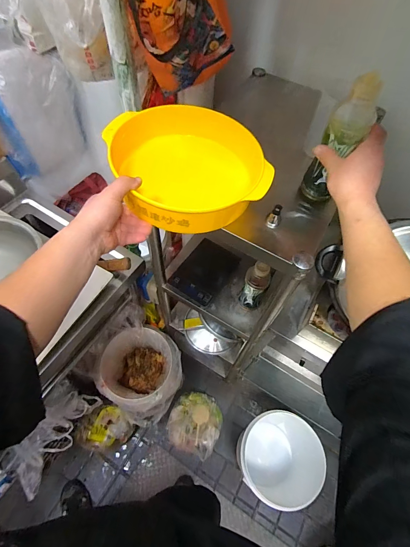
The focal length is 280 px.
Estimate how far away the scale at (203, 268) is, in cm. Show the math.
Edges: (224, 247), (183, 298)
Actual size ≈ 21.9 cm
Size in the image = √((224 - 183)² + (298 - 247)²) = 65 px
Distance = focal length × actual size / size in the image = 280 × 21.9 / 65 = 94.3 cm
